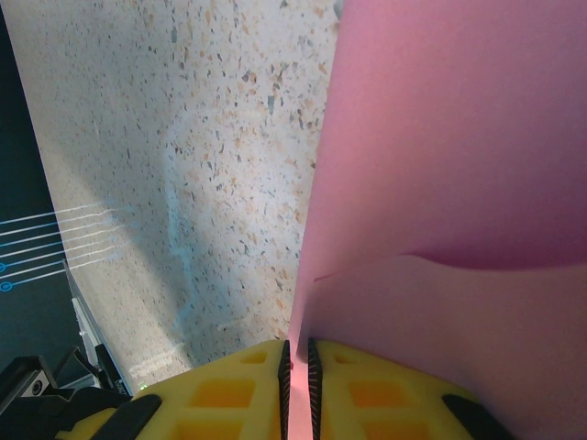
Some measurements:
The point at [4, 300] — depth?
22.7 inches.
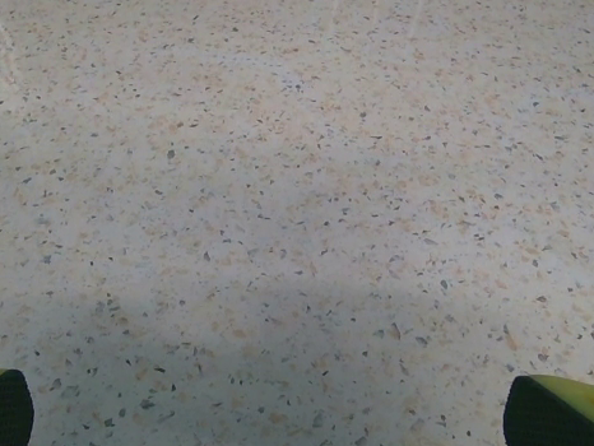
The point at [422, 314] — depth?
7.2 inches.
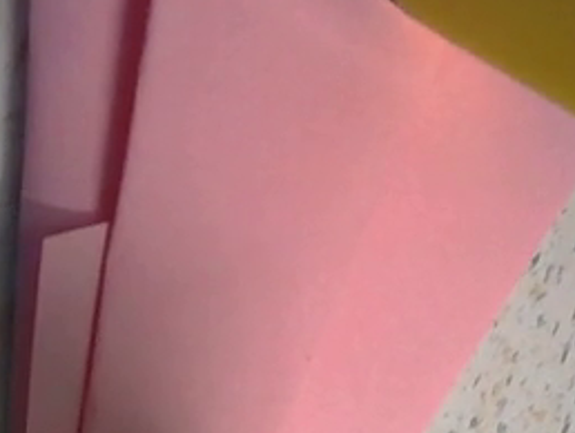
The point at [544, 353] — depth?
5.7 inches.
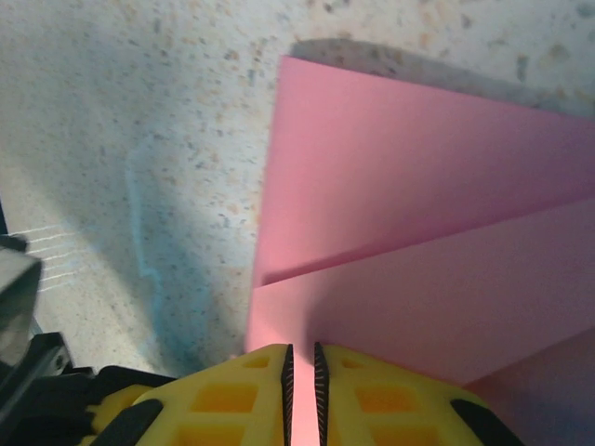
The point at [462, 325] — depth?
2.6 inches.
